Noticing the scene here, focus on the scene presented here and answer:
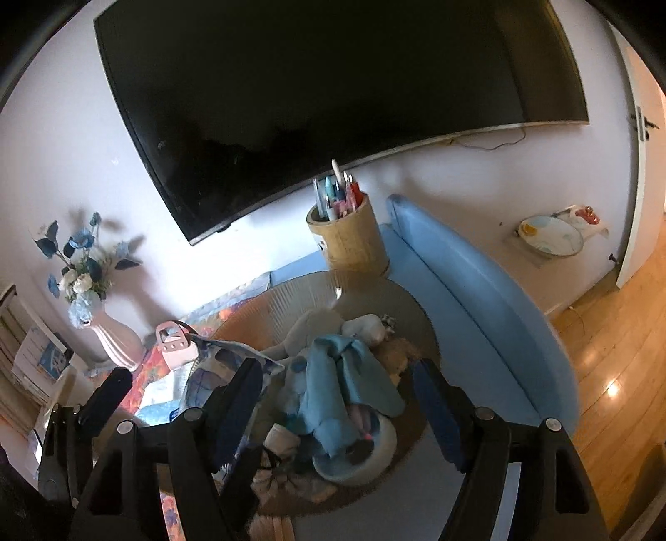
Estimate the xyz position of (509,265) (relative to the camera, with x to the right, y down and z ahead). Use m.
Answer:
(0.436, -0.073, 0.539)

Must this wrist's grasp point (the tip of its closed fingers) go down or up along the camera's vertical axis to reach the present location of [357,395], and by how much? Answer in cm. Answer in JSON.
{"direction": "down", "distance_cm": 3.6}

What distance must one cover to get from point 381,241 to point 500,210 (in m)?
0.429

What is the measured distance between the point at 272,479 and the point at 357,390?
0.347 feet

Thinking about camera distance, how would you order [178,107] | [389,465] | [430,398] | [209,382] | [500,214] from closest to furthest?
1. [430,398]
2. [389,465]
3. [209,382]
4. [178,107]
5. [500,214]

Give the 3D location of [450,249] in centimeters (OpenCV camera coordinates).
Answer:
(13.5, -5.3, 27.8)

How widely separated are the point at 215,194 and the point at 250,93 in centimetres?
15.8

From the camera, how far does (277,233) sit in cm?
49.3

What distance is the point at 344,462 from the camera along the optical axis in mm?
159

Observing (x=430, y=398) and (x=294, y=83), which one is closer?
(x=430, y=398)

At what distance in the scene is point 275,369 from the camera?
204mm

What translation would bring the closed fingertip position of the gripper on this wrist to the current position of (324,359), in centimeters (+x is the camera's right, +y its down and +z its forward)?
(-1.0, 1.3, 6.5)

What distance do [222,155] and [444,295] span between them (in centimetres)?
36.8

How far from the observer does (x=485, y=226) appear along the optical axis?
1.880 feet

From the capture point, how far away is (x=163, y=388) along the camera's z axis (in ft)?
0.944

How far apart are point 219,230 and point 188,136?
161mm

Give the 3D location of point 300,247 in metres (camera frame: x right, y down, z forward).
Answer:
(-0.074, -0.097, 0.522)

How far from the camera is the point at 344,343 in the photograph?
0.649 feet

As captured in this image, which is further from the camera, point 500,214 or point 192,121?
point 500,214

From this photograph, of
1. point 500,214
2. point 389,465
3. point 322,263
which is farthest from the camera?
point 500,214

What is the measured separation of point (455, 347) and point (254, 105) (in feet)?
1.320

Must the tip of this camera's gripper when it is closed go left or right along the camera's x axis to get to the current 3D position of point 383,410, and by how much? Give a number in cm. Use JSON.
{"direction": "right", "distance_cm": 3.4}

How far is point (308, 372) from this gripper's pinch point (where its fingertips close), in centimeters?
7.7

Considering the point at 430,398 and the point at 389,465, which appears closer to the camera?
the point at 430,398

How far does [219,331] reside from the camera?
12.48 inches

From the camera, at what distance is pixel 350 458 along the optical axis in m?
0.159

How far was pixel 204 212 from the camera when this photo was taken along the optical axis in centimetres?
34.2
